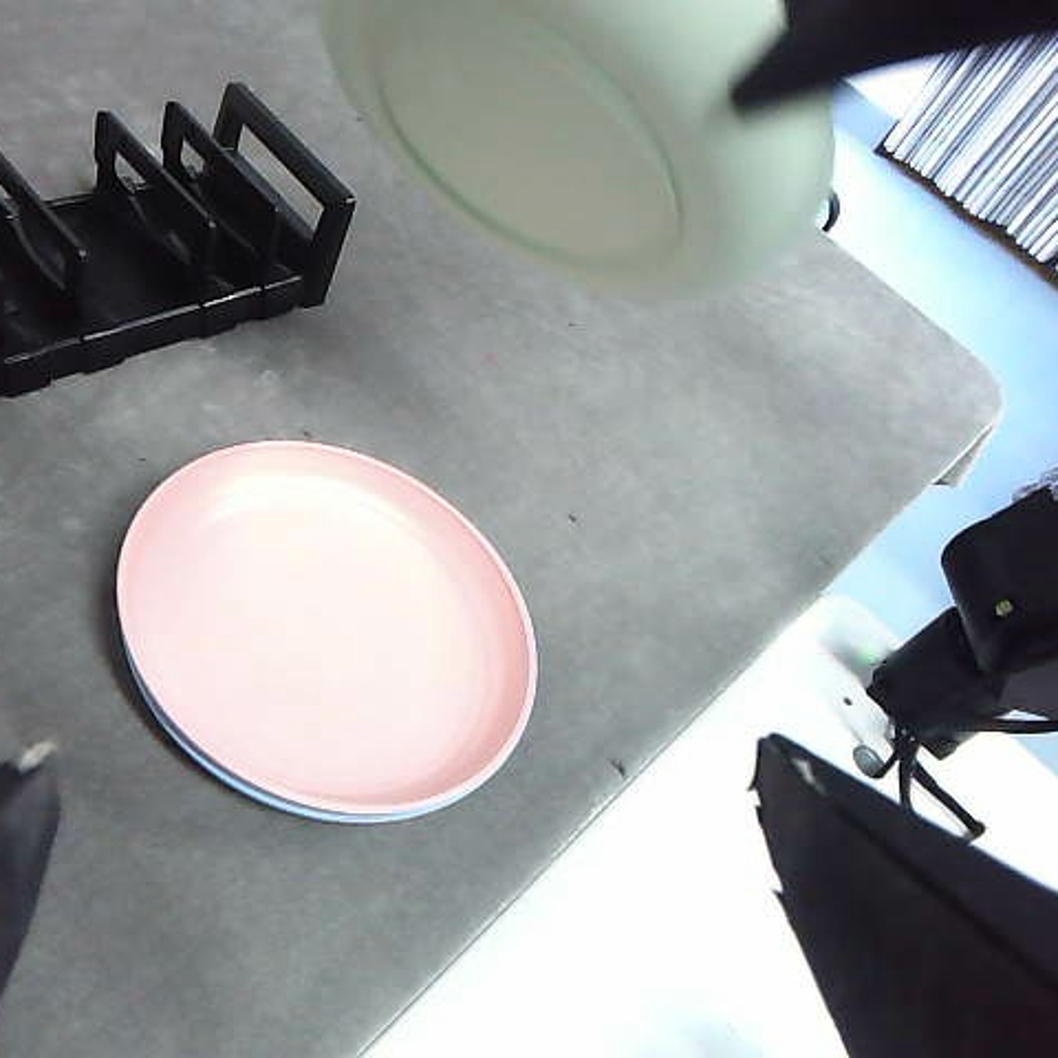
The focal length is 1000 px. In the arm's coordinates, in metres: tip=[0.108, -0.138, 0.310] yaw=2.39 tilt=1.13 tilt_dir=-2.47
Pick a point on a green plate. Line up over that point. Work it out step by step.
Green plate: at (578, 135)
Going straight down, the gripper lands: below the picture
Error right in the picture ≈ 0.070 m
Error up in the picture ≈ 0.268 m
Picture right, in the arm's axes = (cos(yaw), sin(yaw)) = (cos(2.39), sin(2.39)) = (-0.731, 0.683)
Picture up, in the arm's axes = (-sin(yaw), cos(yaw)) = (-0.683, -0.731)
Move = error right · picture right + error up · picture up = 0.070 · (-0.731, 0.683) + 0.268 · (-0.683, -0.731) = (-0.234, -0.148) m
New position = tip + move = (0.108, -0.138) + (-0.234, -0.148) = (-0.126, -0.286) m
Length of the move = √((-0.234)² + (-0.148)²) = 0.277 m
Lined up before moving (within 0.02 m)? 0.277 ≥ 0.02, so no
